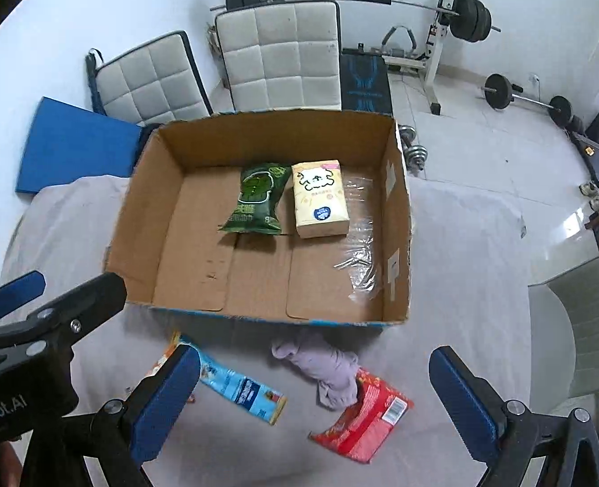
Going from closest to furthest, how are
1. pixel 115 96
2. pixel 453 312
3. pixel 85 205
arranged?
pixel 453 312, pixel 85 205, pixel 115 96

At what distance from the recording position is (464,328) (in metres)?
0.32

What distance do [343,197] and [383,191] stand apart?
7.4 cm

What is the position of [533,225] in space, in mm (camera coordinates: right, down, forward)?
(1285, -134, 1108)

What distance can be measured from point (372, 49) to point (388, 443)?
2.25 meters

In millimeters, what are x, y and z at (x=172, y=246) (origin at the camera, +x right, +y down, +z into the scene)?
(-204, 1, 409)

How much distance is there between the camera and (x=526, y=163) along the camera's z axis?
4.273 ft

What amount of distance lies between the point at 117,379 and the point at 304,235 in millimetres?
376

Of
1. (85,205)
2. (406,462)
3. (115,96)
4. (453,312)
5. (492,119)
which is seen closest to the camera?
(406,462)

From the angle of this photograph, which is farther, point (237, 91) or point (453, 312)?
point (237, 91)

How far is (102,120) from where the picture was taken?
711mm

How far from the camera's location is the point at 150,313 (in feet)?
1.22

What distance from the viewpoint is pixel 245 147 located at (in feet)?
1.38

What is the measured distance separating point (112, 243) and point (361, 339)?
1.144ft

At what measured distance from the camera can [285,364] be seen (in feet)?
1.07

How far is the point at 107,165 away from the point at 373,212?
2.915 feet

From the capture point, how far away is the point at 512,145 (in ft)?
4.51

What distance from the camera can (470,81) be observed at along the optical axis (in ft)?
5.50

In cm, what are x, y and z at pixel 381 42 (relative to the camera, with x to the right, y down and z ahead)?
(57.2, -150.7, 156.8)

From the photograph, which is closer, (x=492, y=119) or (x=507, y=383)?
(x=507, y=383)

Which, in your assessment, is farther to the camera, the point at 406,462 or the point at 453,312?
the point at 453,312

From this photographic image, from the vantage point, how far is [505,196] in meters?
1.20

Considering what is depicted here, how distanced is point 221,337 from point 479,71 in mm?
2520
